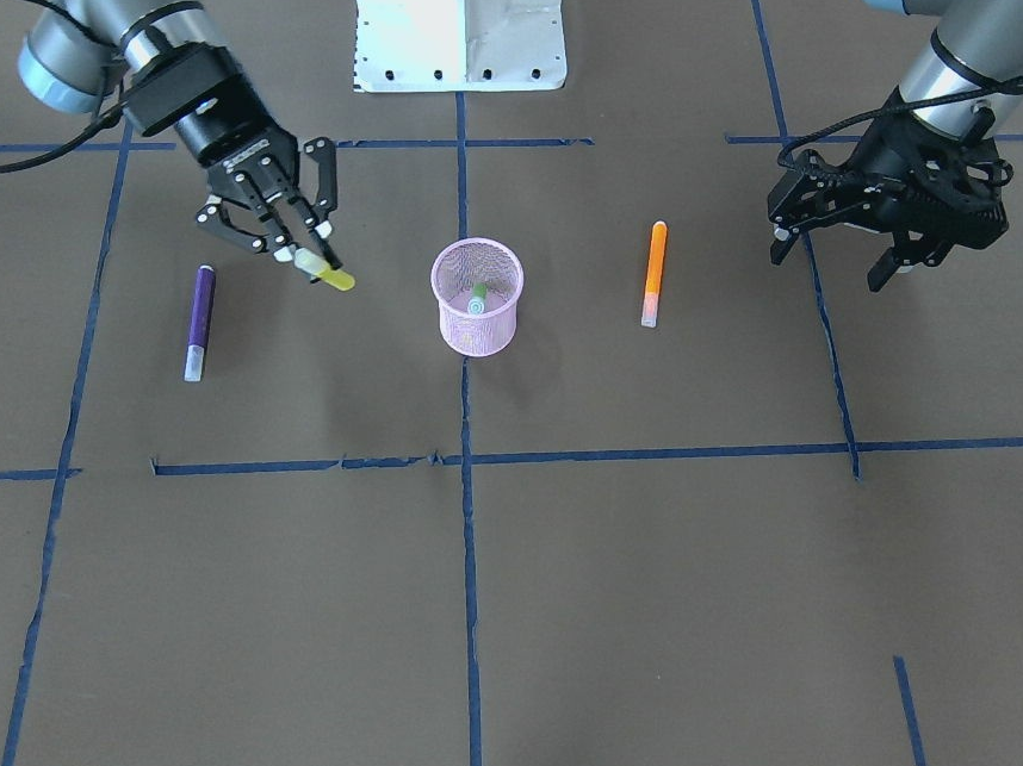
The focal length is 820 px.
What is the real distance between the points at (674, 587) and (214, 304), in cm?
56.2
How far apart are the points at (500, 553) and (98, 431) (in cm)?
42.2
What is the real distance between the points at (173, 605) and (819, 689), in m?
0.602
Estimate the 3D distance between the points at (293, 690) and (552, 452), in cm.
32.8
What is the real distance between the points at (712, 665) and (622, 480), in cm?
19.1
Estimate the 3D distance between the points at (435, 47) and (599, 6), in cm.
23.4
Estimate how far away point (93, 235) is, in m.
0.921
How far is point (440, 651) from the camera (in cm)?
75.9
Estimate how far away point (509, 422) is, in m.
0.850
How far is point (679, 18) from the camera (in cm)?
109.3
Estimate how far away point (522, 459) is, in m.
0.837
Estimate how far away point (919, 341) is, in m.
0.915
